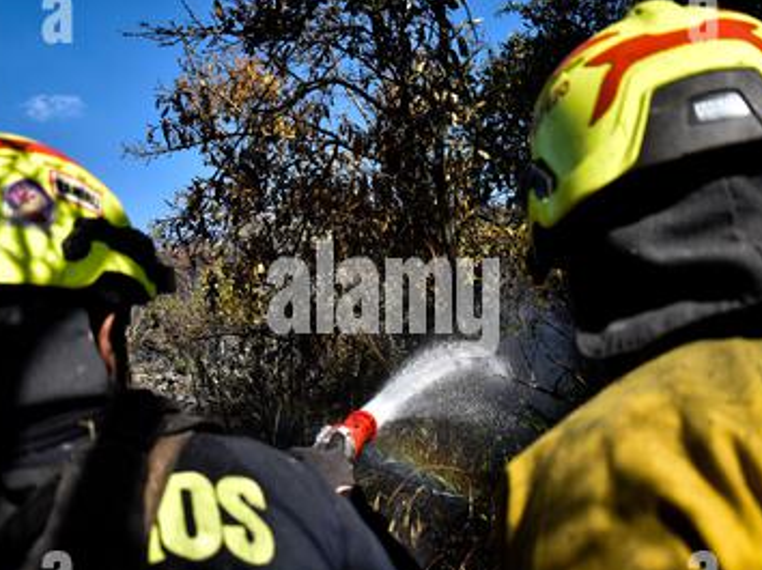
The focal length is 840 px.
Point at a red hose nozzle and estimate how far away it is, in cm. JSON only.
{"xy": [351, 433], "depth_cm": 127.3}
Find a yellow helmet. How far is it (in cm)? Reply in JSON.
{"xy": [664, 100], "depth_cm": 76.6}
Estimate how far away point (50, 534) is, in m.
0.751
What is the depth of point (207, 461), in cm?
83.8
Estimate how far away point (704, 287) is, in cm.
70.7
